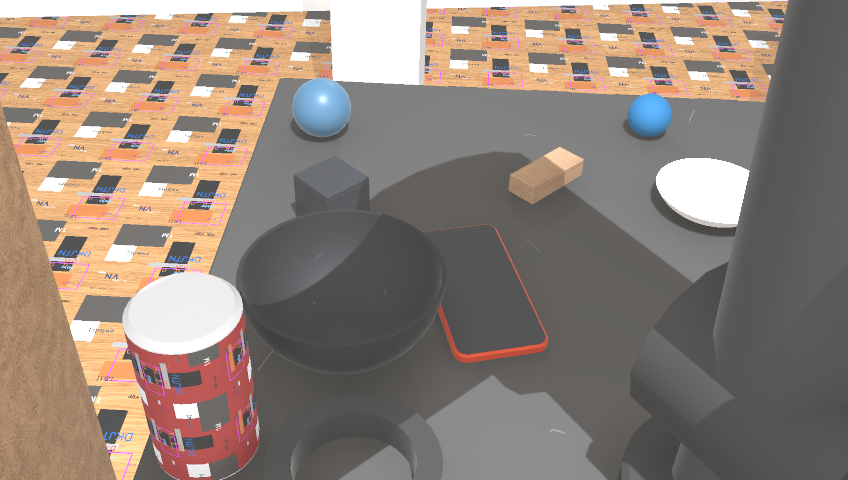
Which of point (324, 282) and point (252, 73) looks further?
point (252, 73)

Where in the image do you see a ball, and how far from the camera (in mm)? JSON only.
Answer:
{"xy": [649, 115], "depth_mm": 851}

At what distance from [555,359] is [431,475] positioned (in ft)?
0.50

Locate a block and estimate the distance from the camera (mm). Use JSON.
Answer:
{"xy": [545, 175], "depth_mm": 786}

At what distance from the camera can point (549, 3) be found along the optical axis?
10.891 feet

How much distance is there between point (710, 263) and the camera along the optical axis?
0.73 meters

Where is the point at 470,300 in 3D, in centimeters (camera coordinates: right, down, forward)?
(3.6, 4.6, 66.9)

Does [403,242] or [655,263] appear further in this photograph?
[655,263]

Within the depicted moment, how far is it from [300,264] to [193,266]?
148.4 centimetres

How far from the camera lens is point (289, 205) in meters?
0.77

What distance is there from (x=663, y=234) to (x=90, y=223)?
5.836 feet

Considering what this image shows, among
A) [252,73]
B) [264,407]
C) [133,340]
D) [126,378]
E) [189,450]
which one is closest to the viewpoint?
[133,340]

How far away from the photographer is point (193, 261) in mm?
2092

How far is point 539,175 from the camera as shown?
0.79 meters

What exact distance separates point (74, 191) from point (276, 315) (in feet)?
6.09

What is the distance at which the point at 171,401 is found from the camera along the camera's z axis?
0.49 metres

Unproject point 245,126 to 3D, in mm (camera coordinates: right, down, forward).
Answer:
(-526, -335, 2579)

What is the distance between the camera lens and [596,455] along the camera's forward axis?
0.57 m

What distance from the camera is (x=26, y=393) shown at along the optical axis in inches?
43.46
